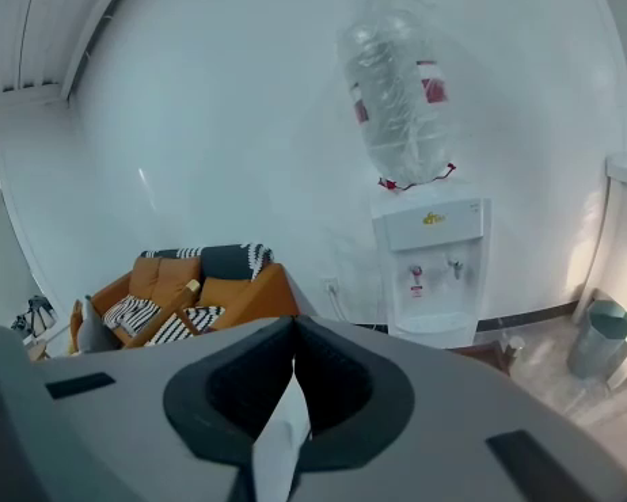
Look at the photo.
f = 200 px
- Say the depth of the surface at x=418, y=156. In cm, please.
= 42.4
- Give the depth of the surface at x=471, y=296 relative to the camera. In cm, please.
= 53.9
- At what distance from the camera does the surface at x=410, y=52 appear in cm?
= 30.9
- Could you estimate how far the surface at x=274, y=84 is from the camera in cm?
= 63.0
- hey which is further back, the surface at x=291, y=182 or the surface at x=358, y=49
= surface at x=291, y=182
